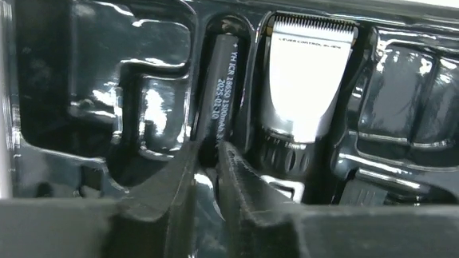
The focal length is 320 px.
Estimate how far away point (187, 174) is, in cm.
10.0
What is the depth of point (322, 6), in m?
0.137
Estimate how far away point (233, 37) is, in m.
0.150
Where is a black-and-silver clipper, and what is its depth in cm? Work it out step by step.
Position in the image: (307, 48)
Endpoints: (262, 96), (332, 115)
Size in the image = sqrt((332 - 262)^2 + (115 - 96)^2) = 73 px
True size: about 3.6 cm
Distance from the camera = focal length * true size / size in the image = 320 * 3.6 / 73 = 15.8 cm
